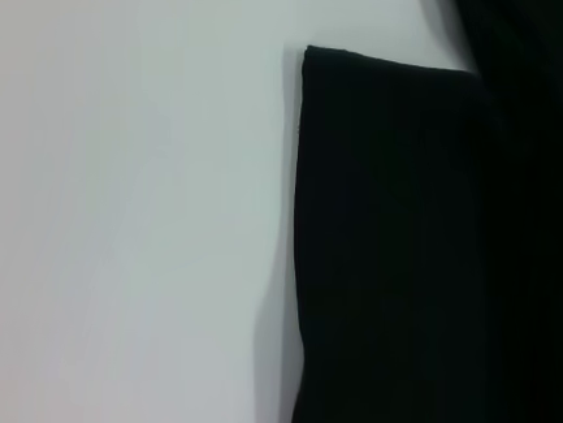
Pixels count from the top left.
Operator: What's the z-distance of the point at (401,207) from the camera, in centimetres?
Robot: Its depth is about 24.7 centimetres.
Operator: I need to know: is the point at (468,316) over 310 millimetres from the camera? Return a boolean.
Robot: false
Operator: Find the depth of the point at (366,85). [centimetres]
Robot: The point at (366,85) sits about 25.9 centimetres away.
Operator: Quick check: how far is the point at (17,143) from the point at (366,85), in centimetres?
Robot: Somewhere around 11.3 centimetres.
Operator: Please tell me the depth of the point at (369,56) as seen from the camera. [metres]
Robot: Its depth is about 0.270 metres.
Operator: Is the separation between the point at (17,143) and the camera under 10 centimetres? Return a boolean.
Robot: false
